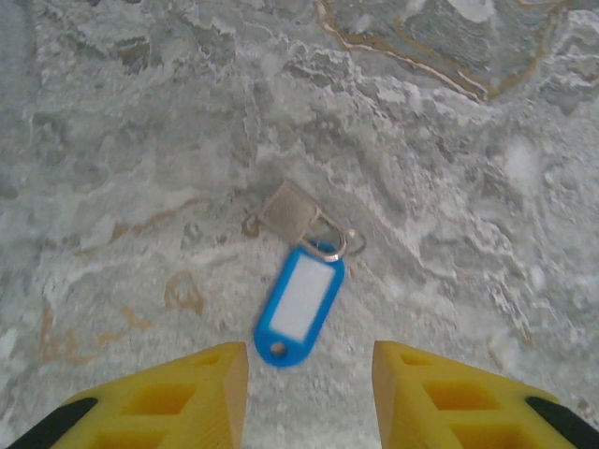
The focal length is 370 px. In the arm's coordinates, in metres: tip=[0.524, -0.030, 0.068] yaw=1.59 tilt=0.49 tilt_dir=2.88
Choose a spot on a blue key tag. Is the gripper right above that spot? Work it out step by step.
Blue key tag: pixel (299, 304)
Spot straight below the gripper: (292, 321)
Gap right in the picture ≈ 0.003 m
Gap up in the picture ≈ 0.007 m
Picture right, in the arm's axes = (cos(yaw), sin(yaw)) = (cos(1.59), sin(1.59)) = (-0.019, 1.000)
Picture up, in the arm's axes = (-sin(yaw), cos(yaw)) = (-1.000, -0.019)
Move = gap right × picture right + gap up × picture up = 0.003 × (-0.019, 1.000) + 0.007 × (-1.000, -0.019) = (-0.007, 0.003) m
Target = tip + move = (0.524, -0.030) + (-0.007, 0.003) = (0.517, -0.027) m
Length of the move = √((-0.007)² + 0.003²) = 0.008 m
Lined up (within 0.02 m)? 0.008 < 0.02, so yes
